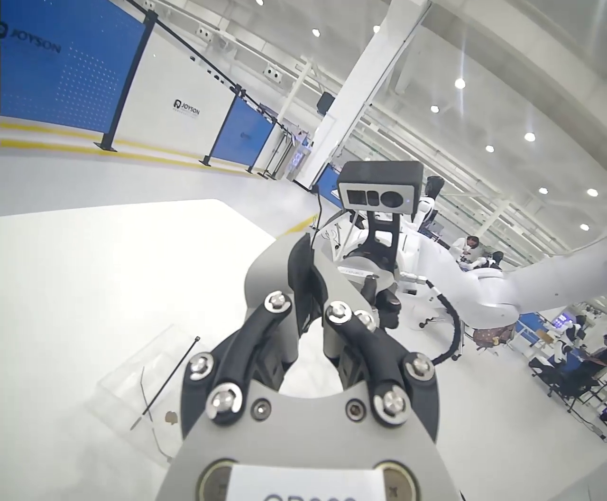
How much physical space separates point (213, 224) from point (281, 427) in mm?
611

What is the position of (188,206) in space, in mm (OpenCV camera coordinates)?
(-321, -120, 604)

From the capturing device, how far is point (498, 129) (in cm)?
401.7

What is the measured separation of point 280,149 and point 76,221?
15.489 feet

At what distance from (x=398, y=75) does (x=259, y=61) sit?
285.7cm

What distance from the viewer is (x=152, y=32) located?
159.5 cm

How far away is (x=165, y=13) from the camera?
11.120ft

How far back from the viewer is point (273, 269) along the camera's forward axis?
10.3 cm

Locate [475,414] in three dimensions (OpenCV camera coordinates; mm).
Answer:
(1366, 1340, 1728)

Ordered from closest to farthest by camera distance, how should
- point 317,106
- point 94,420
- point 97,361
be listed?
point 94,420
point 97,361
point 317,106

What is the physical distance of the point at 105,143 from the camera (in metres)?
1.751

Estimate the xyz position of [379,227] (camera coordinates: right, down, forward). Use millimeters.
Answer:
(76, -25, 242)

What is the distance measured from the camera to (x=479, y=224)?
15.678ft

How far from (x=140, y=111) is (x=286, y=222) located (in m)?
1.814

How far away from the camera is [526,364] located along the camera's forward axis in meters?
3.543

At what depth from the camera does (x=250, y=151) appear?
12.363 feet

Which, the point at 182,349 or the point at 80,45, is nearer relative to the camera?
the point at 182,349

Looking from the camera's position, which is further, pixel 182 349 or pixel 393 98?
pixel 393 98

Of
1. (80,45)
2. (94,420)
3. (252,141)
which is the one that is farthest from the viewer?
(252,141)

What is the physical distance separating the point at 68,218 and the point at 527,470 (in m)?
2.884

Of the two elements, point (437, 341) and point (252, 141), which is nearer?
point (437, 341)

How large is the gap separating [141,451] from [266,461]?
23.1 centimetres

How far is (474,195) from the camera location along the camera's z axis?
15.294 ft
